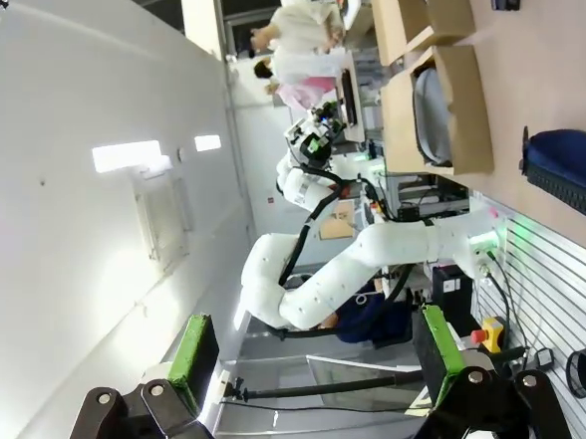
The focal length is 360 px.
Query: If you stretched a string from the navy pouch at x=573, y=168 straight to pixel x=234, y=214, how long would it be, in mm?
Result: Around 5075 mm.
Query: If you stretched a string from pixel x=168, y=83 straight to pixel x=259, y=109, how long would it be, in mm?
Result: Around 2406 mm.
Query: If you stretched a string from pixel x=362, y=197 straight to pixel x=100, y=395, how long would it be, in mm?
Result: Around 3173 mm.
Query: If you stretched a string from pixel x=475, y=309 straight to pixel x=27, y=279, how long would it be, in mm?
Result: Around 1959 mm.
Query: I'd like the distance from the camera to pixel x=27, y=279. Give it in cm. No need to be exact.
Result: Somewhere near 144 cm.
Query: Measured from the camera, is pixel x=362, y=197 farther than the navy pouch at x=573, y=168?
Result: Yes.
